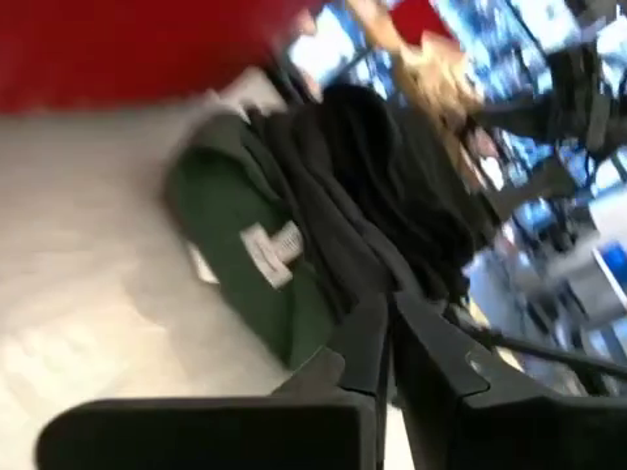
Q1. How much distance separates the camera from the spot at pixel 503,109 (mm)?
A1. 469 mm.

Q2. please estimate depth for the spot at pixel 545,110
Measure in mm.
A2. 447 mm.

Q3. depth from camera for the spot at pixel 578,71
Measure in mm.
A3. 428 mm.

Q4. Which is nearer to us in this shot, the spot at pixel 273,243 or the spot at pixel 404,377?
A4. The spot at pixel 404,377.

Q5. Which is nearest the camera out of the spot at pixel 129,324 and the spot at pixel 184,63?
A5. The spot at pixel 129,324.

